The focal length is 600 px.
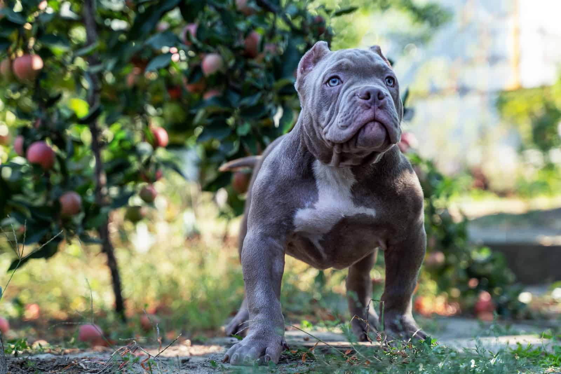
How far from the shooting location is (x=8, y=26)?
3266 mm

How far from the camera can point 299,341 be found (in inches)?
103

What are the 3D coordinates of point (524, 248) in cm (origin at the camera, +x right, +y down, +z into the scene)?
(273, 69, 669)

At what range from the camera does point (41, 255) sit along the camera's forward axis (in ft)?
10.7

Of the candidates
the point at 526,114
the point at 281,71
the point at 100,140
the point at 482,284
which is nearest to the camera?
the point at 281,71

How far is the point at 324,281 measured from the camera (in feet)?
12.5

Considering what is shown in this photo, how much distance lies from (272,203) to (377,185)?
387mm

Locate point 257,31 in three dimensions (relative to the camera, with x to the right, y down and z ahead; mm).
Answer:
(-130, -897, 3436)

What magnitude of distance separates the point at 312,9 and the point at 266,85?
55 centimetres

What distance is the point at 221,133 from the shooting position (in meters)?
3.35

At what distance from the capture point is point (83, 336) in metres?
3.20

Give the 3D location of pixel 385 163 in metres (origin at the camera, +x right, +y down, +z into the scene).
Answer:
(0.38, -0.09, 2.18)

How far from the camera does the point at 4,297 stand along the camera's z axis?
16.3 feet

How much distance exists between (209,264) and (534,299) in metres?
3.13

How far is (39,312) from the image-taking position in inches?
193

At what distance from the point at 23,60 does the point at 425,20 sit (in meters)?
5.94

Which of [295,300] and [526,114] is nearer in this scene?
[295,300]

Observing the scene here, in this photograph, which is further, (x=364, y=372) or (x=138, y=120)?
(x=138, y=120)

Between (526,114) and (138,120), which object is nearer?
(138,120)

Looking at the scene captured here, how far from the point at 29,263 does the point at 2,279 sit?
804 mm

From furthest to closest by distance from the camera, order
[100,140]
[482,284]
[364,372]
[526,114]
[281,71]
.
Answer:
[526,114]
[482,284]
[100,140]
[281,71]
[364,372]

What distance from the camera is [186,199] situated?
23.1 ft

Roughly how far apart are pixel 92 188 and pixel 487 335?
2.54 m
